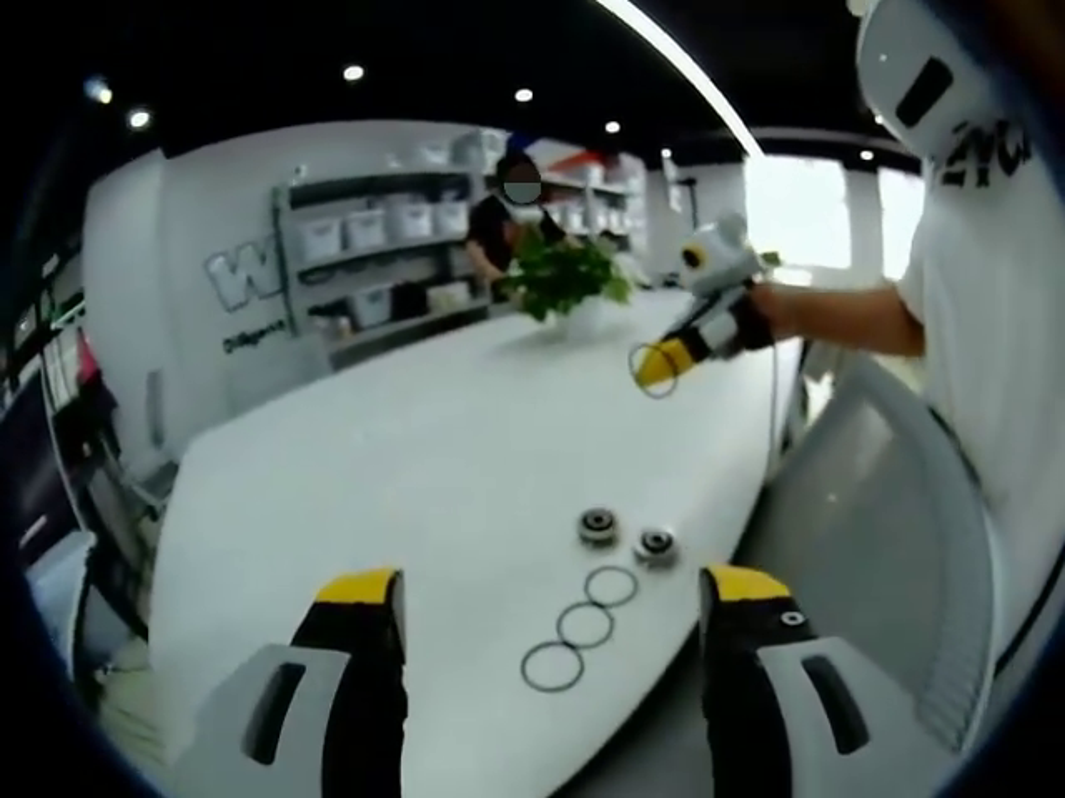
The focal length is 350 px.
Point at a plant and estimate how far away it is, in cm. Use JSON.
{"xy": [563, 273], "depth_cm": 87.9}
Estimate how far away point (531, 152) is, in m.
3.12
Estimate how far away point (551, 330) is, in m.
1.17
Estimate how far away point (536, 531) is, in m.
0.34
